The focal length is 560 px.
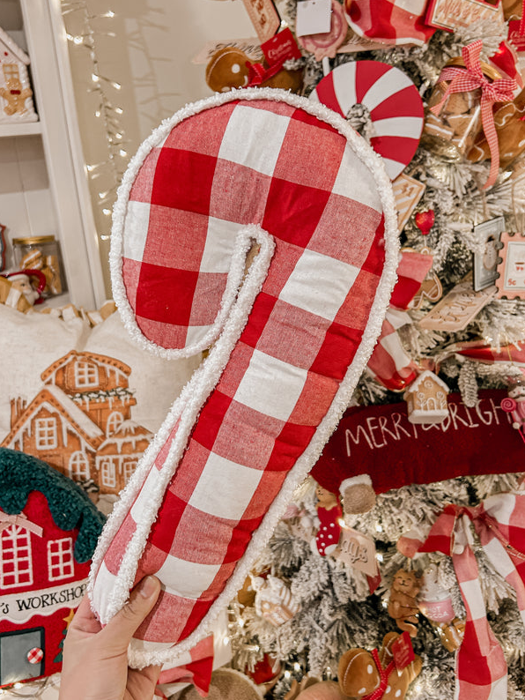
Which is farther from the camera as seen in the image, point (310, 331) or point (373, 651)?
point (373, 651)

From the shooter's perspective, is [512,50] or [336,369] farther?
[512,50]

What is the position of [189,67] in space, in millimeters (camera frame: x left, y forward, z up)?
(184, 1379, 714)

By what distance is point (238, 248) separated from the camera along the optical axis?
21.8 inches

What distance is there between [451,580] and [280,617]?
0.33m

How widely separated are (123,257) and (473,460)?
714 millimetres

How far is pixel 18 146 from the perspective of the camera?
48.5 inches

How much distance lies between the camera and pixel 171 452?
0.61 metres

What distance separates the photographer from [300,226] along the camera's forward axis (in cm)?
54

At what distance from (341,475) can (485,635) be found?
0.39 metres

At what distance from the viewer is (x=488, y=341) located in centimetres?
98

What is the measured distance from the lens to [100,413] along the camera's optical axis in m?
1.01

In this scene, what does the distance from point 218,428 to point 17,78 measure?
887mm

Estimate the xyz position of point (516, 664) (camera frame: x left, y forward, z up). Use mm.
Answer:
(-497, 1161, -613)

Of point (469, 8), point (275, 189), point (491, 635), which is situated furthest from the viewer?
point (491, 635)

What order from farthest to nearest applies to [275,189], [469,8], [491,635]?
[491,635] > [469,8] > [275,189]

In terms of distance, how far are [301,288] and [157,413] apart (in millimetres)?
570

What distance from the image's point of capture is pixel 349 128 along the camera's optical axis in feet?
1.78

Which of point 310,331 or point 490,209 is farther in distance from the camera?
point 490,209

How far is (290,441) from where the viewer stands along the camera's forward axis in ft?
1.97

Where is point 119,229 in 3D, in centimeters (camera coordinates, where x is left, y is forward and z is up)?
(14, 56, 12)

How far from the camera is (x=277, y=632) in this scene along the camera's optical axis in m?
1.14

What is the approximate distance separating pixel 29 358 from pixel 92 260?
29cm
